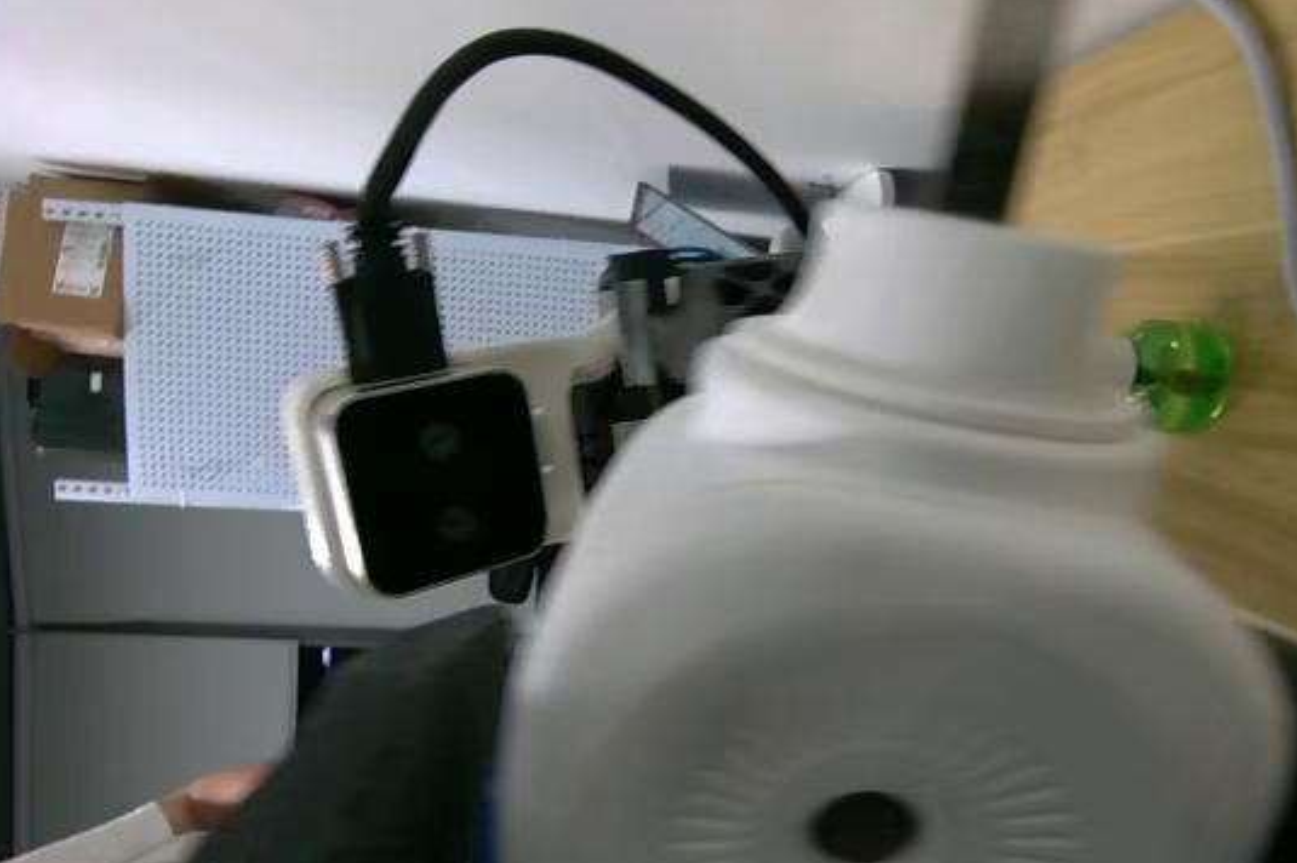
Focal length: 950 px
Width of the green bottle please. Answer in meters.
=> roughly 0.039 m
